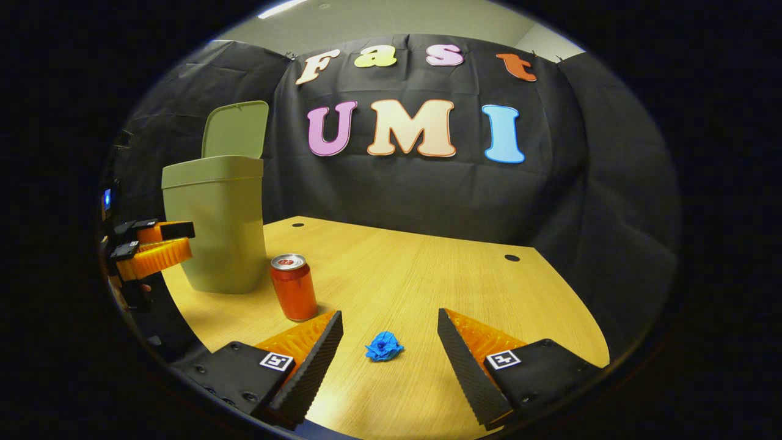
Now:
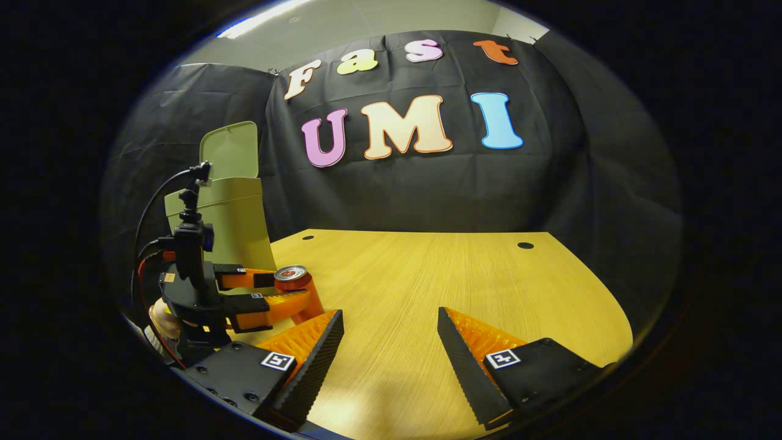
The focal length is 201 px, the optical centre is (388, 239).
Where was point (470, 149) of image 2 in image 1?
[472, 158]
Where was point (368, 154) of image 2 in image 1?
[370, 149]
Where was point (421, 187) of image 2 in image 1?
[418, 189]
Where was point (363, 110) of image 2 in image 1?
[373, 105]
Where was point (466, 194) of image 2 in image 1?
[461, 201]
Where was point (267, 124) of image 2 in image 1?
[274, 107]
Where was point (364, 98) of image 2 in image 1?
[376, 93]
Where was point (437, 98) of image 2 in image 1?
[448, 103]
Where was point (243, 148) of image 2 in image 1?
[251, 127]
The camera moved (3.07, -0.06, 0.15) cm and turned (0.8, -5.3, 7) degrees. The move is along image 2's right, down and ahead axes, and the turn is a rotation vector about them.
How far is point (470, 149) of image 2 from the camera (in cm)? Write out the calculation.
Same point in image 1: (472, 158)
Lens distortion: too large to triangulate
Depth ≈ 59.9 cm
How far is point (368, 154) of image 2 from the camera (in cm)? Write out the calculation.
Same point in image 1: (370, 149)
Lens distortion: too large to triangulate
Depth ≈ 75.0 cm
